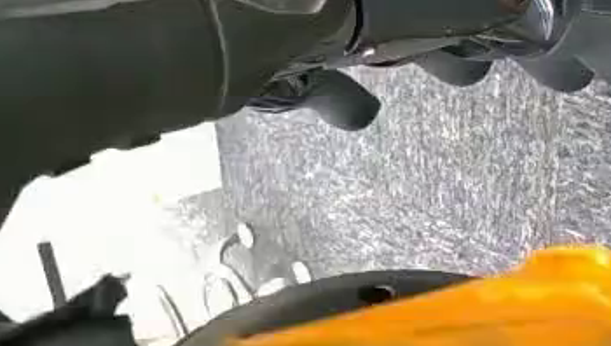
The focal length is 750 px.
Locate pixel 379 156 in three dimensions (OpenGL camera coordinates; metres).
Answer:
(0.114, 0.025, -1.139)

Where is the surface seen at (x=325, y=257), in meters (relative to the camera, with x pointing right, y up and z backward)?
(0.038, -0.150, -1.337)

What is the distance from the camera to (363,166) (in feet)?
3.87

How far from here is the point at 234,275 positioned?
1652mm

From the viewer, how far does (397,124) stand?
108.7 cm

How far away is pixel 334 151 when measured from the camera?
1244mm

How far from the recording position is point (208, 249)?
172.2 cm

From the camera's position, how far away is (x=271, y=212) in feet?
4.79

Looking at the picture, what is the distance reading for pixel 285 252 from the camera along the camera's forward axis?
57.25 inches

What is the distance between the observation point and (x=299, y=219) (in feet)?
4.54

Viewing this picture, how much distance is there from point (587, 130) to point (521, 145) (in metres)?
0.11

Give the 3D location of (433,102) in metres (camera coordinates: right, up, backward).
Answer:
(0.173, 0.095, -1.006)

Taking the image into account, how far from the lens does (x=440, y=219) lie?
1047 mm
